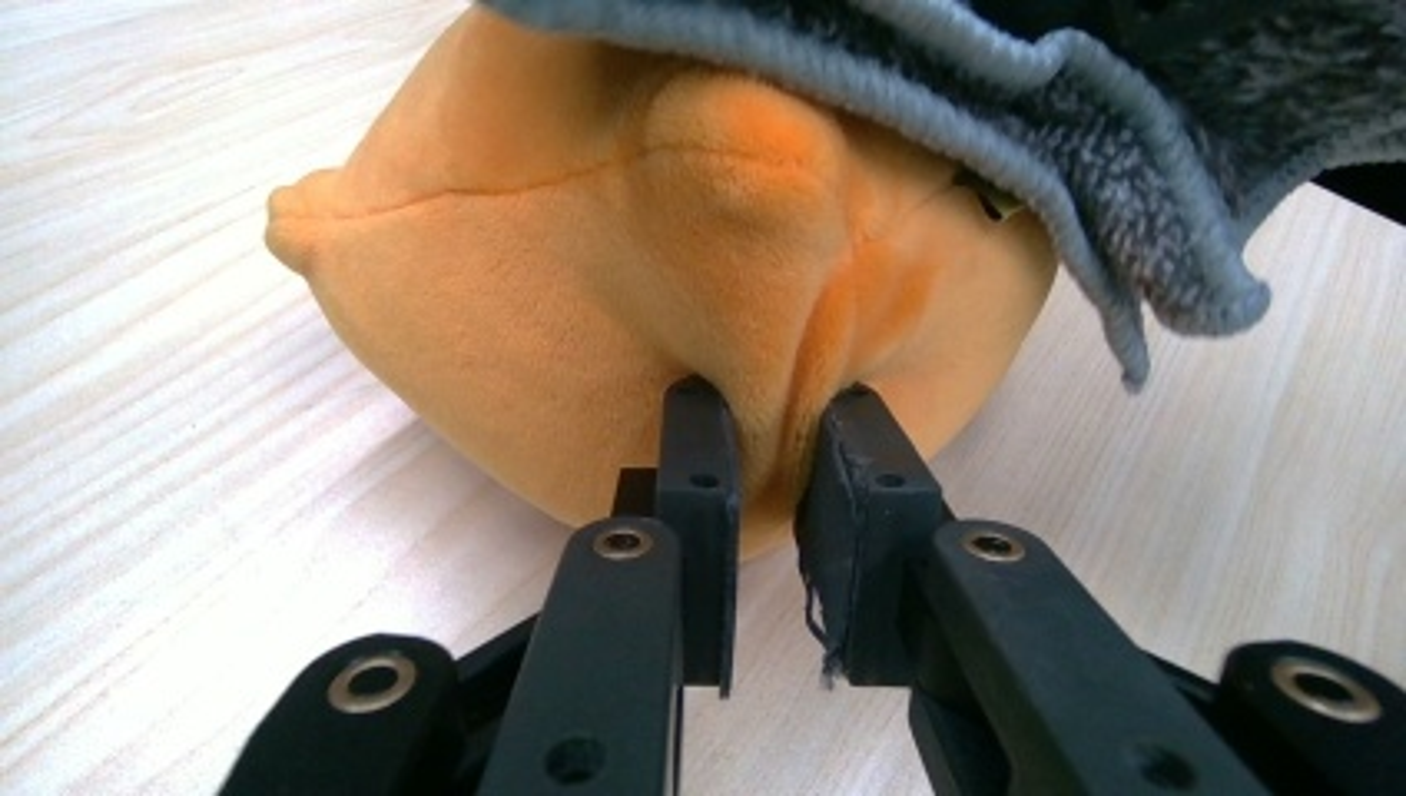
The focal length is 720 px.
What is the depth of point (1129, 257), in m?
0.103
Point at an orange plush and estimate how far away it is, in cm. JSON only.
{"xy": [601, 223], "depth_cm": 10.4}
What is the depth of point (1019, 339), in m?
0.125
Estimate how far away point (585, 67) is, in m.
0.098
